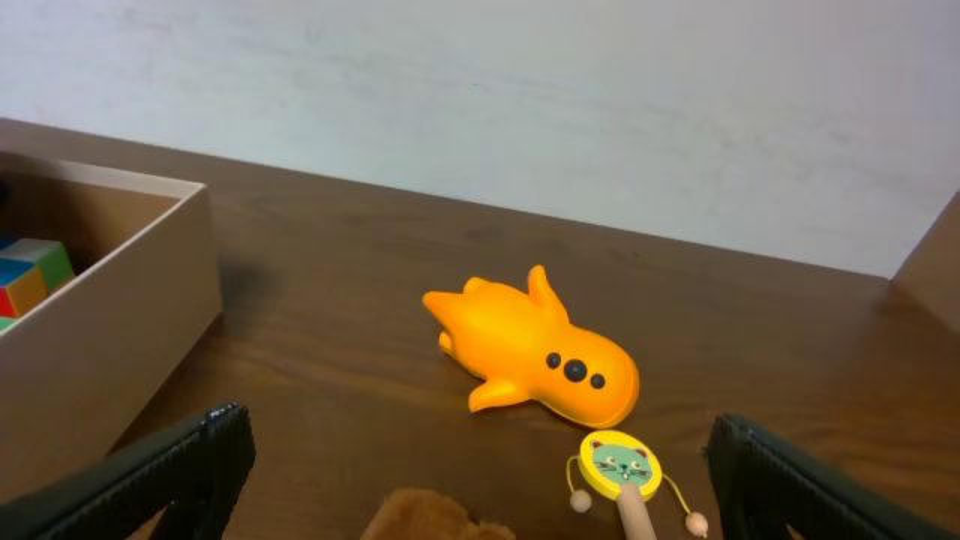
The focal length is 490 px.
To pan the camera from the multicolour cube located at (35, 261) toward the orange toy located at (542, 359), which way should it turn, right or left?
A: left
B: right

B

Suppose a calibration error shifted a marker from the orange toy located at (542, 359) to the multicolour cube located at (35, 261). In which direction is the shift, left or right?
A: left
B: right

A

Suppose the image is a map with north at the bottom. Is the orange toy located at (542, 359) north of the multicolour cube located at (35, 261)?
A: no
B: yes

B

